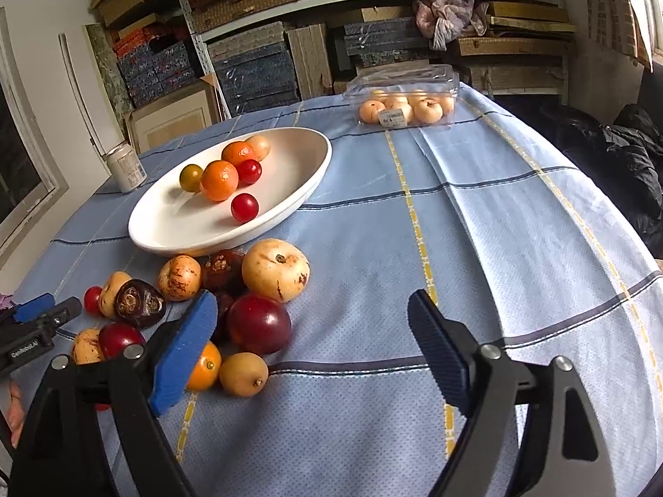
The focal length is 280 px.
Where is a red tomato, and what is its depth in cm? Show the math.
Position in the image: (245, 208)
Edges: (231, 214), (257, 201)
Span in pixels = sqrt((257 - 231)^2 + (214 - 201)^2) = 29 px
True span ≈ 2.8 cm
Depth = focal length * true span / span in pixels = 280 * 2.8 / 29 = 27.0 cm
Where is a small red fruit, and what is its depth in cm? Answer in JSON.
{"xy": [91, 298], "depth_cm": 21.7}
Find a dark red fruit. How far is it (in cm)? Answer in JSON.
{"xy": [260, 327], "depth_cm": 15.6}
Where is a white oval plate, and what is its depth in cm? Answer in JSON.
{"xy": [171, 221], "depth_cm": 32.1}
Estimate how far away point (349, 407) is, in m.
0.130
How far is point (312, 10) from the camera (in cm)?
110.7
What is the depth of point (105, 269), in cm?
29.1
